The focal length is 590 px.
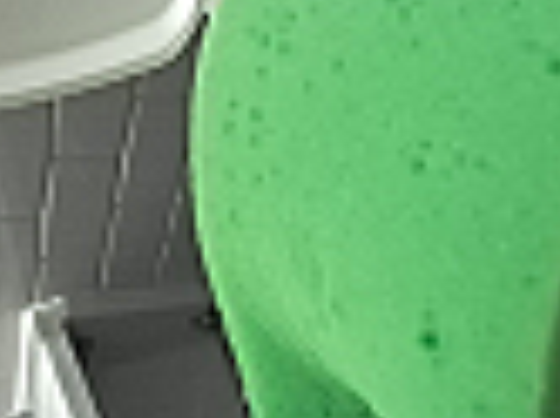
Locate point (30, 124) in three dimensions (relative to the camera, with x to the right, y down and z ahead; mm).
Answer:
(-257, -89, 640)

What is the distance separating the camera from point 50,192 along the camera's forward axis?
71.0cm

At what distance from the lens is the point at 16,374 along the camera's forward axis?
0.878m

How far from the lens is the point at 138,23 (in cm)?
26.2

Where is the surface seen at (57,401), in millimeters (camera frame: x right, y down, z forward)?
(-259, 226, 733)

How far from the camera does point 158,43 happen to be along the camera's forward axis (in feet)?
0.878

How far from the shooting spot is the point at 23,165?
0.670 metres

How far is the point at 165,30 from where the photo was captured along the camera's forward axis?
268 millimetres

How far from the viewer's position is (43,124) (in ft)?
2.125

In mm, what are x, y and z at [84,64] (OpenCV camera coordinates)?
(-84, -63, 263)

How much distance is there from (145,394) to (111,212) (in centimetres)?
29.6

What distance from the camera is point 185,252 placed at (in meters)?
0.880

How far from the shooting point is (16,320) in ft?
2.669

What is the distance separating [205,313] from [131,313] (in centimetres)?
12.5

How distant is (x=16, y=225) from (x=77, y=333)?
0.196 m
